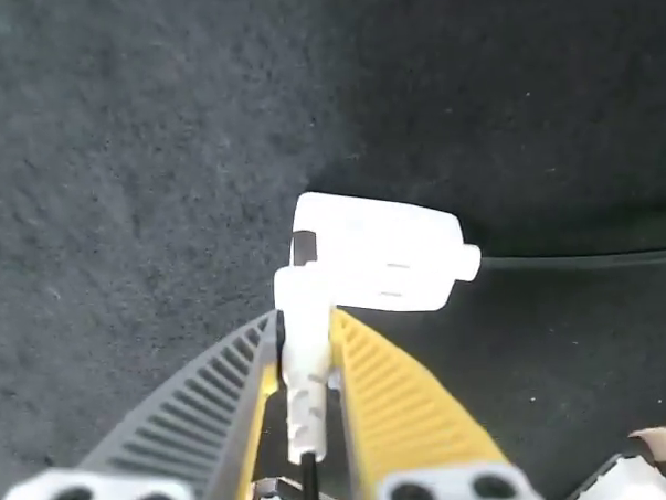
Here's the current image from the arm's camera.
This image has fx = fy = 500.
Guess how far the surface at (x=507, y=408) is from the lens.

About 21.4 centimeters from the camera.

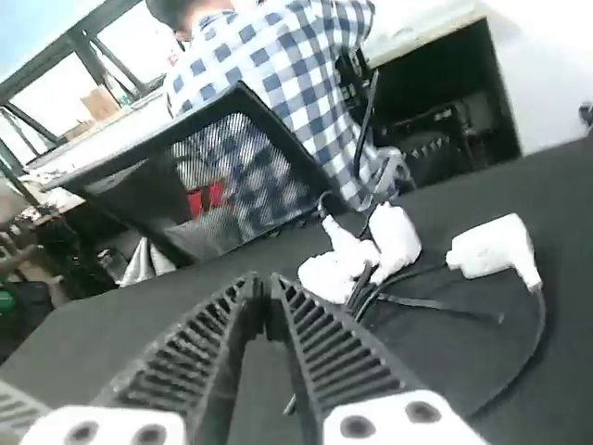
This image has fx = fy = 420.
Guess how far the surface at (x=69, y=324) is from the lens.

About 66.8 centimeters from the camera.

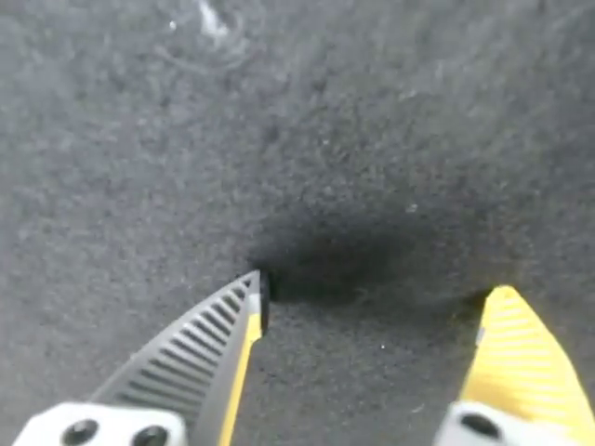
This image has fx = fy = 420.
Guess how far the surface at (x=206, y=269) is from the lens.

About 13.5 centimeters from the camera.

